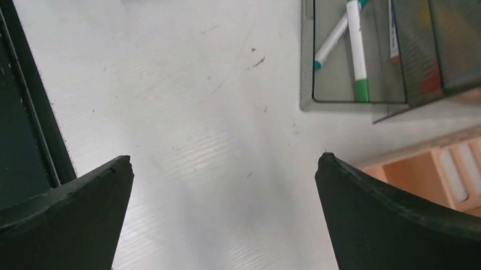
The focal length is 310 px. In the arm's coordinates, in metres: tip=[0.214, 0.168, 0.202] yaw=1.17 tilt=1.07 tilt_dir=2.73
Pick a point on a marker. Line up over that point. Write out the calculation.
Marker: pixel (352, 2)
Going straight down, the gripper lands at: (223, 174)
Gap right in the picture: about 0.138 m
Gap up in the picture: about 0.182 m
Picture right, in the arm's axes = (cos(yaw), sin(yaw)) = (cos(1.17), sin(1.17)) = (0.390, 0.921)
Picture up, in the arm's axes = (-sin(yaw), cos(yaw)) = (-0.921, 0.390)
Move = gap right * picture right + gap up * picture up = 0.138 * (0.390, 0.921) + 0.182 * (-0.921, 0.390) = (-0.114, 0.198) m
Goal = tip + move = (0.214, 0.168) + (-0.114, 0.198) = (0.100, 0.366) m
Distance to move = sqrt((-0.114)^2 + 0.198^2) = 0.228 m
Already lined up (within 0.02 m)? 0.228 >= 0.02, so no
